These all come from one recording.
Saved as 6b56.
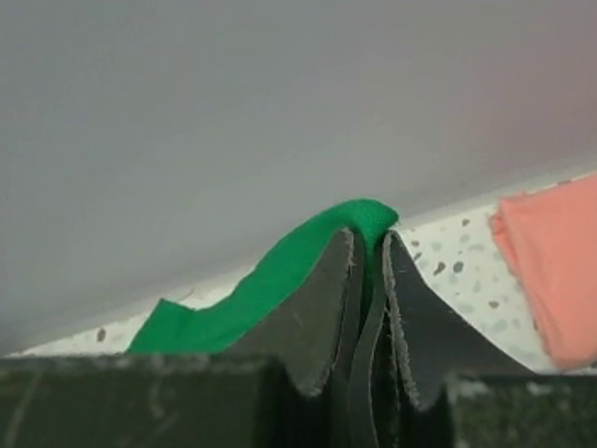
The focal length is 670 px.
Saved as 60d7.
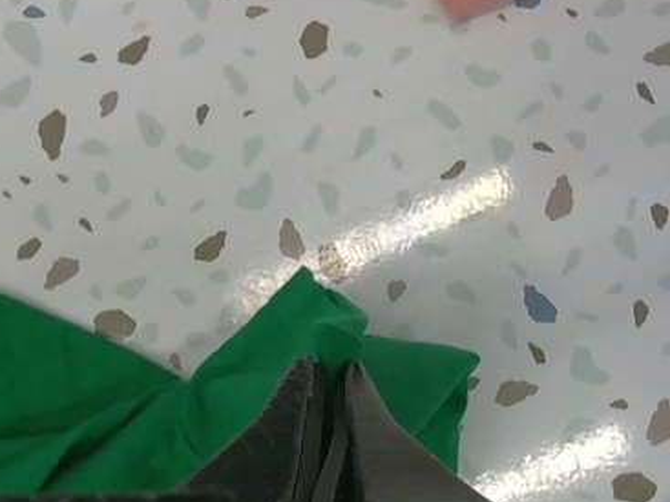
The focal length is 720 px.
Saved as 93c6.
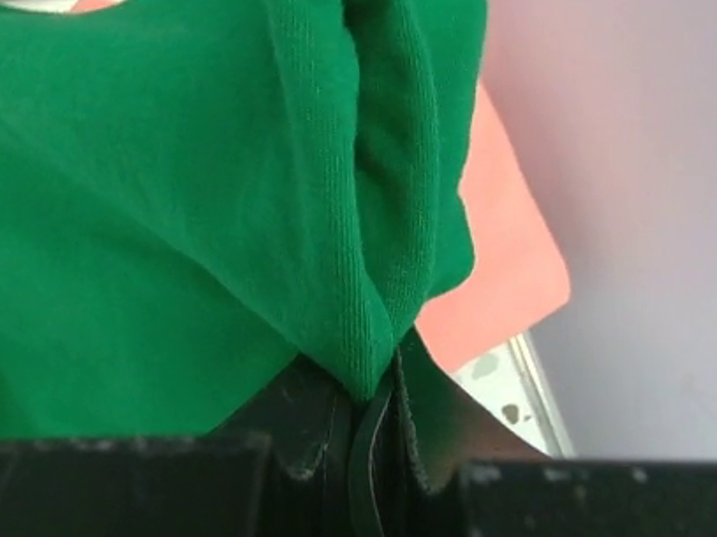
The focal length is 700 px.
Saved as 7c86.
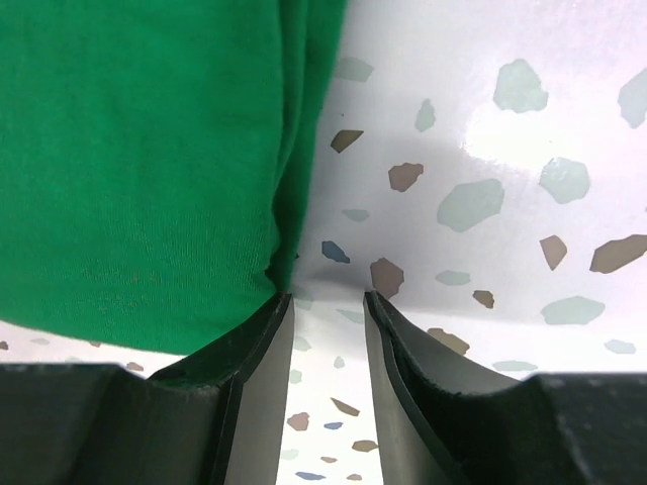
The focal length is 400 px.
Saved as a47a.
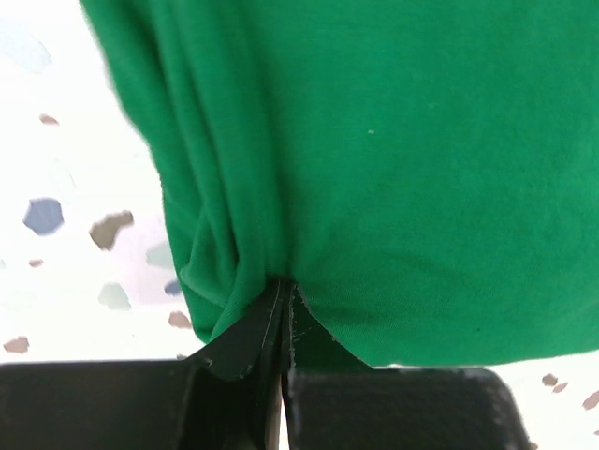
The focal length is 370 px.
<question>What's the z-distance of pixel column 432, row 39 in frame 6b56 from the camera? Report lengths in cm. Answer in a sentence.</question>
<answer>Pixel column 432, row 39 in frame 6b56 sits 65.6 centimeters from the camera.</answer>
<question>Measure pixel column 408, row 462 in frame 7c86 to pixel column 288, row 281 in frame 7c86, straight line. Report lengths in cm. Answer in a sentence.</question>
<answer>Pixel column 288, row 281 in frame 7c86 lies at a distance from pixel column 408, row 462 in frame 7c86 of about 8.6 centimeters.</answer>
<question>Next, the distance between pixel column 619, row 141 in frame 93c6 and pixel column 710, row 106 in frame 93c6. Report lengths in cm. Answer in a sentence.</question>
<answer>The distance from pixel column 619, row 141 in frame 93c6 to pixel column 710, row 106 in frame 93c6 is 5.2 centimeters.</answer>
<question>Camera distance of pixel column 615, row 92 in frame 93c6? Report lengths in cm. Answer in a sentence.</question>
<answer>As far as I can tell, pixel column 615, row 92 in frame 93c6 is 34.7 centimeters from the camera.</answer>
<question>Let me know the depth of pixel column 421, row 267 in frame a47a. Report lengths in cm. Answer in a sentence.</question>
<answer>From the lens, pixel column 421, row 267 in frame a47a is about 14.9 centimeters away.</answer>
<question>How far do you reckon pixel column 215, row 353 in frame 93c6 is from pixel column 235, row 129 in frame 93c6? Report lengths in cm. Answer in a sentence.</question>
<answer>A straight line from pixel column 215, row 353 in frame 93c6 to pixel column 235, row 129 in frame 93c6 would be 5.5 centimeters long.</answer>
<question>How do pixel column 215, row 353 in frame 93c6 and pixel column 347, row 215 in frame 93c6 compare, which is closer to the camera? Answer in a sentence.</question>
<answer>Of pixel column 215, row 353 in frame 93c6 and pixel column 347, row 215 in frame 93c6, the one in front from the camera's view is pixel column 347, row 215 in frame 93c6.</answer>
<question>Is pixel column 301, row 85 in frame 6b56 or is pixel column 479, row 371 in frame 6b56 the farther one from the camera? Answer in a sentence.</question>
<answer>For pixel column 301, row 85 in frame 6b56 versus pixel column 479, row 371 in frame 6b56, the deeper object is pixel column 301, row 85 in frame 6b56.</answer>
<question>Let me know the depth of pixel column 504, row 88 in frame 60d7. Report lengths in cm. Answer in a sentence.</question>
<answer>The distance from the camera to pixel column 504, row 88 in frame 60d7 comes out to 36.1 centimeters.</answer>
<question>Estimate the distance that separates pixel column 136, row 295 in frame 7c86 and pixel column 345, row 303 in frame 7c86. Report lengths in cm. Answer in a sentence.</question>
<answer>The 3D distance between pixel column 136, row 295 in frame 7c86 and pixel column 345, row 303 in frame 7c86 comes to 7.7 centimeters.</answer>
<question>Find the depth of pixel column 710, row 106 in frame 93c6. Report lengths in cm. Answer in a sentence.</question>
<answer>The camera sees pixel column 710, row 106 in frame 93c6 at a depth of 31.3 centimeters.</answer>
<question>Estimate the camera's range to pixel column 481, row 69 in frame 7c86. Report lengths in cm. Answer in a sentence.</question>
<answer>From the lens, pixel column 481, row 69 in frame 7c86 is about 9.7 centimeters away.</answer>
